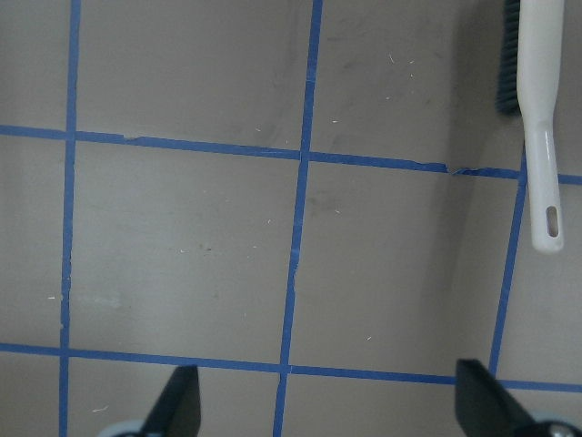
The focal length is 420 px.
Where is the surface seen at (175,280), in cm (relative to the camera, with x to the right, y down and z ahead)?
(-12.8, 6.6, 46.0)

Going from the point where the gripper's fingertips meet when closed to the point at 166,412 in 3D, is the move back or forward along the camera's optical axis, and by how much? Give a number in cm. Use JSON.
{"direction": "back", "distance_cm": 4.7}

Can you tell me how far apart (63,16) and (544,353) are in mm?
630

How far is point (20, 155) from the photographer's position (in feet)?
1.437

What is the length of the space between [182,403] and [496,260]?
1.400ft

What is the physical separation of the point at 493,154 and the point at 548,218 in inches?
3.82

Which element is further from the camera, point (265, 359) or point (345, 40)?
point (265, 359)

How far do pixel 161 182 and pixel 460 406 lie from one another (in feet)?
1.230

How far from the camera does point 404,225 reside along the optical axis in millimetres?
456

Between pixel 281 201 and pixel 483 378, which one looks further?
pixel 281 201

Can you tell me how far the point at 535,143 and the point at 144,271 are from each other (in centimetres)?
41.2

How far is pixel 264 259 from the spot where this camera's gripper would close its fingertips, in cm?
30.1

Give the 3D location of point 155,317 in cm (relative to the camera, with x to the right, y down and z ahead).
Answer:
(-15.0, 10.7, 46.5)

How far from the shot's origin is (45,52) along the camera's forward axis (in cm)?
42.5

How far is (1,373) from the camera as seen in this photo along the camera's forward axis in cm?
47.0

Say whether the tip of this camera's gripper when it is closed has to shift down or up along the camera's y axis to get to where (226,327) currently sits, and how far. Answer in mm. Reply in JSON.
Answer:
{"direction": "down", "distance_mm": 61}

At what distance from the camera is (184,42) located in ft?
1.399

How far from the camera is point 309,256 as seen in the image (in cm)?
45.9

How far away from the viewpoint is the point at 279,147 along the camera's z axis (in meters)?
0.443

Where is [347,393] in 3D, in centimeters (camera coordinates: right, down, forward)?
(6.3, 19.8, 48.2)

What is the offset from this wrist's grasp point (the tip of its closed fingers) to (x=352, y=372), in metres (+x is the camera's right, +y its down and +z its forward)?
(0.056, 0.115, 0.318)

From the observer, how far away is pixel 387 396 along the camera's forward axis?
1.585 feet

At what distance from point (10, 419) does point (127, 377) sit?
14.6 cm

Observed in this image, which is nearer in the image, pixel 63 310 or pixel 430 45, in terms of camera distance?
pixel 430 45

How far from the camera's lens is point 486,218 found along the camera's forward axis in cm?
45.7
